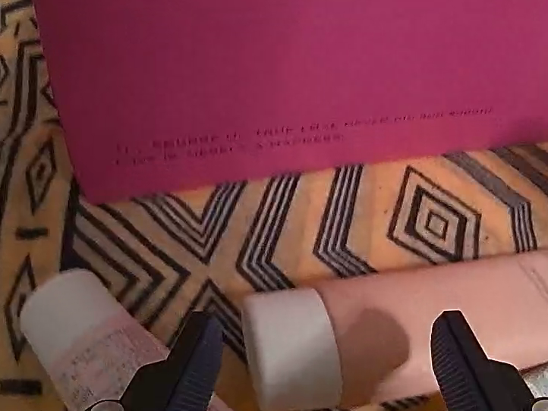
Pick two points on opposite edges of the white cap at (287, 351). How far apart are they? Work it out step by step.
Real size ~ 2.6 cm
Opposite edges: (247, 357), (336, 344)
Apparent size = sqrt((336 - 247)**2 + (357 - 344)**2) = 90 px
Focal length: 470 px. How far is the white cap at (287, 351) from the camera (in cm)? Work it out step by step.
Depth = focal length * real size / apparent size = 470 * 2.6 / 90 = 13.6 cm
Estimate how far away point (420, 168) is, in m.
0.23
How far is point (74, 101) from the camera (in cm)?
14.1
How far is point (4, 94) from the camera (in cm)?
21.9
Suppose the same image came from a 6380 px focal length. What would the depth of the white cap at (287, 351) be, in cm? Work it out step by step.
Depth = focal length * real size / apparent size = 6380 * 2.6 / 90 = 184.3 cm
